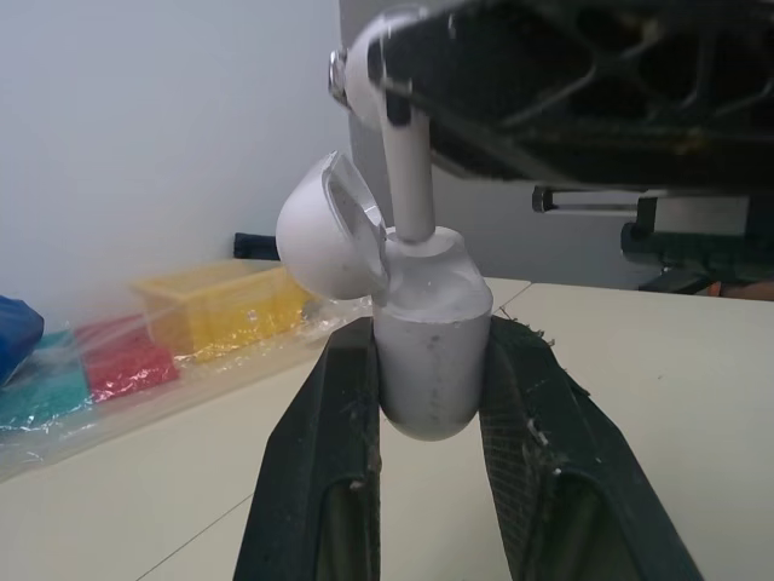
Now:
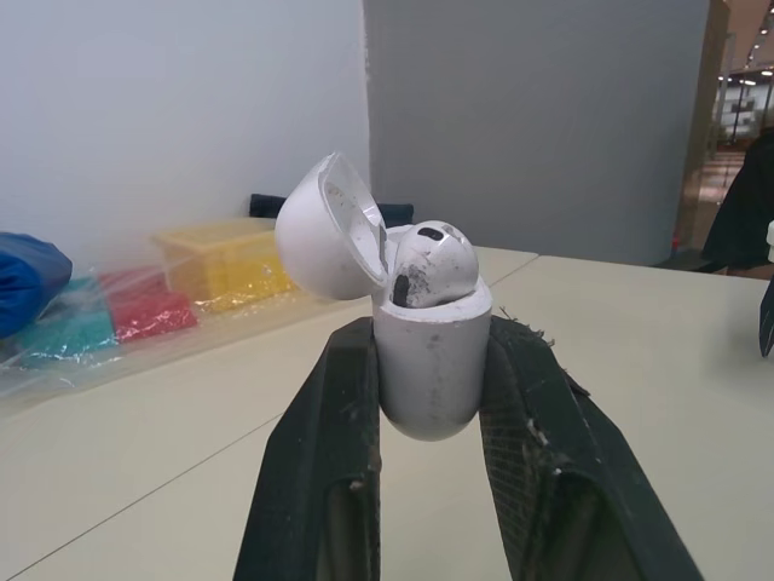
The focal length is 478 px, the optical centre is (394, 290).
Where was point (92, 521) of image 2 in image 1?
out of view
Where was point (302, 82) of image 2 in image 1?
[283, 122]
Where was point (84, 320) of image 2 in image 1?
[54, 384]
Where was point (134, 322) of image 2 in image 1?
[109, 384]
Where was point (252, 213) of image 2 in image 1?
[236, 254]
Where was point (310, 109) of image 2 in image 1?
[291, 148]
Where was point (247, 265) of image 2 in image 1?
[230, 314]
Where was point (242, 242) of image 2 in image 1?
[224, 290]
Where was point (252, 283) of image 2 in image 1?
[236, 333]
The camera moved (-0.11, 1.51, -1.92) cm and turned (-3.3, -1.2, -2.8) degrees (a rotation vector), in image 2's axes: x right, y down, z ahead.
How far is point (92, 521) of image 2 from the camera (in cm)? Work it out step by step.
Match in image 1: out of view, so can't triangulate
Depth by eye: about 22.5 cm
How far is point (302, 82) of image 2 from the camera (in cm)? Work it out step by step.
Match in image 1: (283, 122)
Lens distortion: small
Without the rotation = (283, 122) rotated by (3.3, 1.2, 2.8) degrees = (300, 86)
Shift in y = 86 - 82 = 4 px, too small to triangulate
Depth by eye: about 80.5 cm
